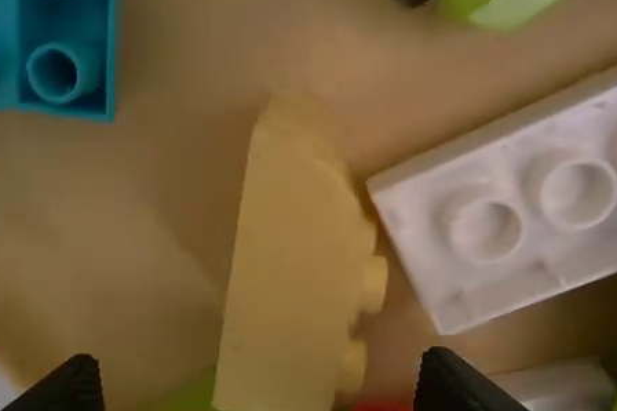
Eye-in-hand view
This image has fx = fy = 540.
Q: From fingertips to the pale yellow block at pixel x=288, y=277, what's the distance in cm? Just the number.
A: 2.3
Q: Give the fingertip-relative position of the white brick at pixel x=536, y=181, gripper frame. Measure in cm. Just the number. Use signs: + is left and up and forward.
A: (-4.8, 3.2, 1.5)
